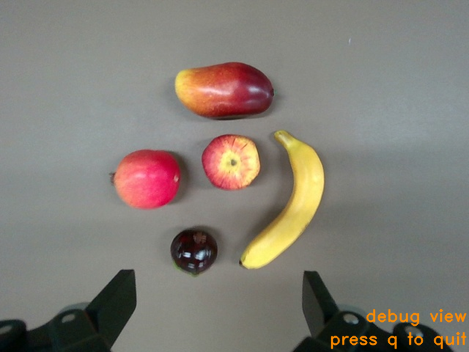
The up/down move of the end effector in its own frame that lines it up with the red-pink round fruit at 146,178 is 0.048 m up.
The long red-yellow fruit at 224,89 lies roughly 0.233 m from the fingertips.
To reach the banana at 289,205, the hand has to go right.
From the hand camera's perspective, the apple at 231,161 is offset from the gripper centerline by 0.068 m up.
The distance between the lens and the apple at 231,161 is 0.333 m.
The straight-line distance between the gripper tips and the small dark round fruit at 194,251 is 0.201 m.
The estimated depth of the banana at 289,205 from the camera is 0.371 m.
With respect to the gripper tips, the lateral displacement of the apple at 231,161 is 0.003 m to the right.
